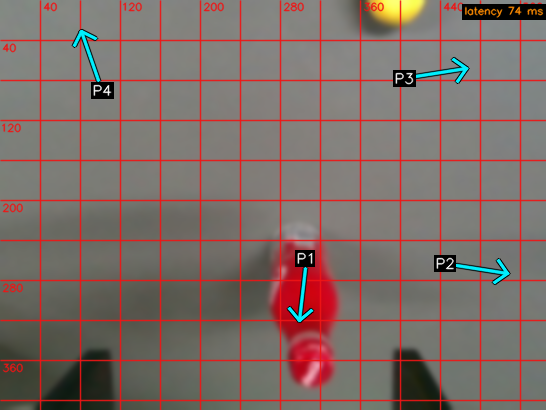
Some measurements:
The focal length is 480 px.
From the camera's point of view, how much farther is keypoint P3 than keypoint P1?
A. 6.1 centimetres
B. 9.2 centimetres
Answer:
B
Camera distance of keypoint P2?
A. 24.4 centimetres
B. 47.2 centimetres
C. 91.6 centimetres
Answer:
B
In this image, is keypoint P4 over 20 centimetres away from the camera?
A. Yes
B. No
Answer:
A
